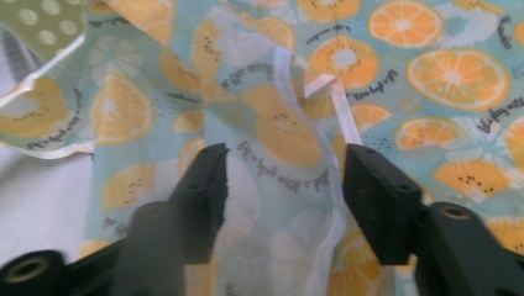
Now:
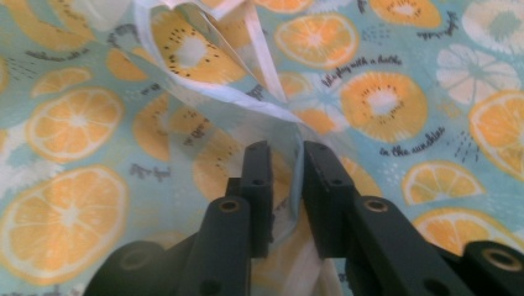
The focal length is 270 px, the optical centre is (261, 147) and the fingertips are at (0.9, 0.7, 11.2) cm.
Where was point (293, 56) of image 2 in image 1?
[434, 97]
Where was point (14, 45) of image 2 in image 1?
[159, 88]
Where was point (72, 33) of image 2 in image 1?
[203, 79]
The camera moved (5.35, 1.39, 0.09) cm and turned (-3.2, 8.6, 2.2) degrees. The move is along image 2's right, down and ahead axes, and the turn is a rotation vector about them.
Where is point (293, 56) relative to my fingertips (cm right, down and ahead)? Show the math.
Same point in image 1: (434, 97)
Lens distortion: small
Corrected for the turn = (434, 97) rotated by (3.2, -8.6, -2.2) degrees = (381, 80)
Disparity in x = 381 − 293 = 88 px
Pixels from centre = 381 − 261 = 120 px
Depth = (focal length × move right − pixels from centre × move ahead) / disparity = (270 × 5.35 − 120 × 0.09) / 88 = (1444.5 − 10.8) / 88 = 1433.7 / 88 = 16.3 cm
Right of the camera = (x − centre x) × depth / focal length = (293 − 261) × 16.3 / 270 = 1.9 cm
Down from the camera = (y − centre y) × depth / focal length = (56 − 147) × 16.3 / 270 = -5.5 cm
From the fingertips = (right, down, depth) − fingertips = (1.9, -5.5, 16.3) − (0.9, 0.7, 11.2) = (1.0, -6.2, 5.1) cm
Between the fingers? no
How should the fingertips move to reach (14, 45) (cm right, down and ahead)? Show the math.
Same point in image 1: (159, 88)
Lens distortion: small
Corrected for the turn = (159, 88) rotated by (3.2, -8.6, -2.2) degrees = (105, 72)
Disparity in x = 105 − 14 = 91 px
Pixels from centre = 105 − 261 = -156 px
Depth = (focal length × move right − pixels from centre × move ahead) / disparity = (270 × 5.35 − (-156) × 0.09) / 91 = (1444.5 − (-14.04)) / 91 = 1458.54 / 91 = 16.0 cm
Right of the camera ≈ -14.8 cm
Down from the camera ≈ -6.1 cm
From the fingertips = (right, down, depth) − fingertips = (-14.8, -6.1, 16.0) − (0.9, 0.7, 11.2) = (-15.7, -6.8, 4.8) cm
Between the fingers? no
